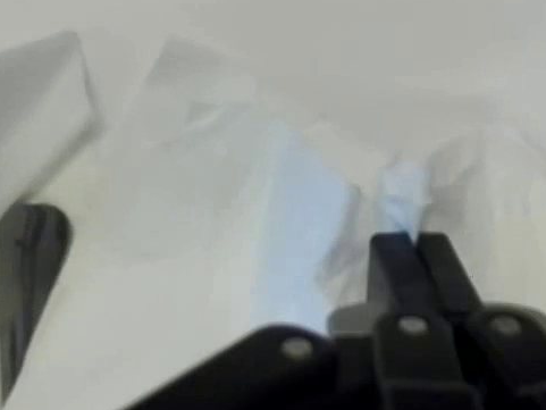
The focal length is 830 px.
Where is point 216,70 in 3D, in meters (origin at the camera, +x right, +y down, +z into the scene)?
(-0.014, -0.034, 0.208)

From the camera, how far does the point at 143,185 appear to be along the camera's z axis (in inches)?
7.93

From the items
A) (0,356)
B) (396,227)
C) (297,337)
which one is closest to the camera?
(297,337)

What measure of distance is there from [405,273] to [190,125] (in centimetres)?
7.5

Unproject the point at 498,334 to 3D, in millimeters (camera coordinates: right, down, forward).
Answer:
(34, 20, 127)

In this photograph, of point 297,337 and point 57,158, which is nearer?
point 297,337

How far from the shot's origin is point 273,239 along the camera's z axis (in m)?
0.189

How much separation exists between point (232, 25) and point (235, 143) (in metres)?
0.035

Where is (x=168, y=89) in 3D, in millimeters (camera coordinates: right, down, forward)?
(-26, -29, 205)

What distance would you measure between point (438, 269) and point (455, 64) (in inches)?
3.42

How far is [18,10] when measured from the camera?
0.205 m

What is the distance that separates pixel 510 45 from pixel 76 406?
144mm

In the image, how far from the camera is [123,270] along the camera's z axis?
199 mm

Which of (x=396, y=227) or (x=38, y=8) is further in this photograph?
(x=38, y=8)

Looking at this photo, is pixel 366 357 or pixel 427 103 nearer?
pixel 366 357

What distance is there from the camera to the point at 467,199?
20.1 centimetres

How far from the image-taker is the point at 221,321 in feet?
0.631

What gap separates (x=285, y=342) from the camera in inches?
4.76

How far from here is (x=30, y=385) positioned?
0.195 metres

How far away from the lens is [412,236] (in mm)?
167

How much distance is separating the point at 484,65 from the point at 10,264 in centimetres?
13.2

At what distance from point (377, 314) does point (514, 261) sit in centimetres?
7.3

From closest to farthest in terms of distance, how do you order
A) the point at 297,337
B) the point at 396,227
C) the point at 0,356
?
the point at 297,337, the point at 396,227, the point at 0,356
